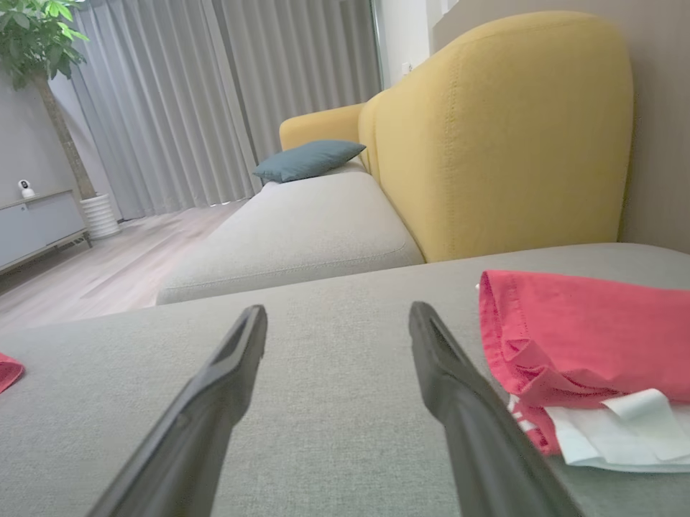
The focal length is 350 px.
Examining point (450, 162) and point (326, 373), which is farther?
point (450, 162)

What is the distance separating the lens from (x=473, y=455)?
63 millimetres

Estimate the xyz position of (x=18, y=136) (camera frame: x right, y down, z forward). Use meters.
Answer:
(-2.607, -0.986, 2.731)

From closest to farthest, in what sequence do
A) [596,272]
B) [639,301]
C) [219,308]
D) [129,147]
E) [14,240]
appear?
[639,301] → [596,272] → [219,308] → [14,240] → [129,147]

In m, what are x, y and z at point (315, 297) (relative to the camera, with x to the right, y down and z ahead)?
(-0.037, 0.048, 0.431)

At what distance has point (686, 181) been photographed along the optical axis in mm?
497

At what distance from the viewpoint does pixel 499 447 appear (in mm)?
61

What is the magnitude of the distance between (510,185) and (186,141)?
3.778 m

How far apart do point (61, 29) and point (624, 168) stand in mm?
3905

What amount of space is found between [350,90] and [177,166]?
6.361 ft

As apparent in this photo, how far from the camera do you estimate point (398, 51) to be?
2519 mm

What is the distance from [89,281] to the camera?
1.965 metres

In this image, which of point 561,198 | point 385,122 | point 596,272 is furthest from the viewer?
point 385,122

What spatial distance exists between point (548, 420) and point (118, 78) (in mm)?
4371

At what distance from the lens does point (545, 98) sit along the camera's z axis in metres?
0.526

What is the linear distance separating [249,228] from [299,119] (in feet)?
7.529

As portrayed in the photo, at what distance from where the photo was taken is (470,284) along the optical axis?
1.305 feet

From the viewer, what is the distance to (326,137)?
112.16 inches

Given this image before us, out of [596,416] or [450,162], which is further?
[450,162]

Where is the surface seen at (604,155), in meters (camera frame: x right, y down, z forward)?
(0.395, -0.156, 0.555)

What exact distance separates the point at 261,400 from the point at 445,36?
1.671 meters

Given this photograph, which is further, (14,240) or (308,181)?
(14,240)

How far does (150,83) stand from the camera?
3.455 metres
